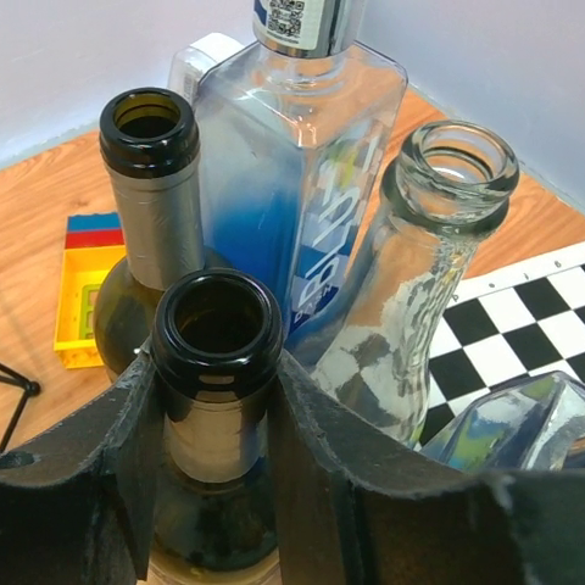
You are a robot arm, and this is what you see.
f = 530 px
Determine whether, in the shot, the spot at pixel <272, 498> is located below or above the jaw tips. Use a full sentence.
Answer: In the shot, the spot at pixel <272, 498> is below the jaw tips.
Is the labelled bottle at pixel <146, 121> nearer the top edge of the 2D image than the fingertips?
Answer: Yes.
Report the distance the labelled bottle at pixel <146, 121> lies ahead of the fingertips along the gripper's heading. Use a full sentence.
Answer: Only counting the approach direction, the labelled bottle at pixel <146, 121> is forward of the fingertip plane by 2.1 inches.
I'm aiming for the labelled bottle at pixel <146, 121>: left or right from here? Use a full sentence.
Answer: Aligning the TCP with the labelled bottle at pixel <146, 121> requires a shift to the left.
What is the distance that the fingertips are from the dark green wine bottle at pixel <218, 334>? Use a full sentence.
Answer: The separation between the fingertips and the dark green wine bottle at pixel <218, 334> measures 0.9 inches.
